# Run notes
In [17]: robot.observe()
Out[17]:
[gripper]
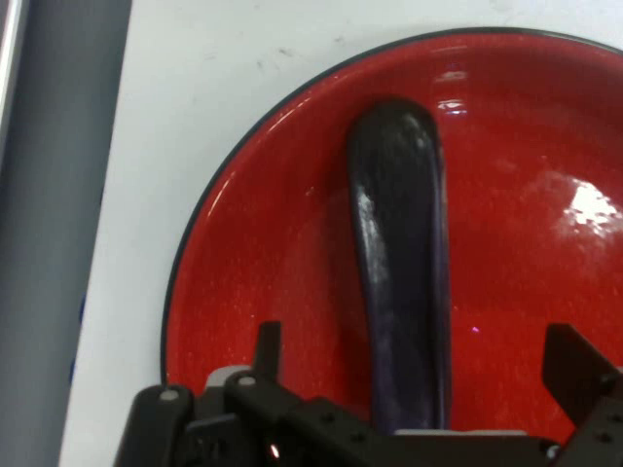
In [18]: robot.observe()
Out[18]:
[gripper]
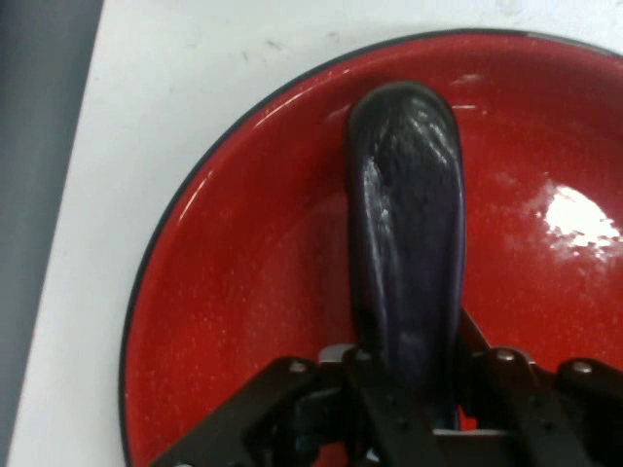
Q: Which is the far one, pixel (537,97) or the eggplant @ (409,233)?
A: pixel (537,97)
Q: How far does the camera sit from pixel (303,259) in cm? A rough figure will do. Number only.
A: 23
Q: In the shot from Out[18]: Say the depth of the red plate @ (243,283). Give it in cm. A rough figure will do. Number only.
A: 23
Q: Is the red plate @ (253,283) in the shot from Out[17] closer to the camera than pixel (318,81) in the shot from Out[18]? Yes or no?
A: No.
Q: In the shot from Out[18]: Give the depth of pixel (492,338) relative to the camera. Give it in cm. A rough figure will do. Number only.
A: 22
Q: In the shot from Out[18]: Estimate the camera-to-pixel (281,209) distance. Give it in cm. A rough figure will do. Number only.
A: 23
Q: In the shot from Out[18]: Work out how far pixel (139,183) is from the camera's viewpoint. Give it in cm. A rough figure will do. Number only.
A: 24
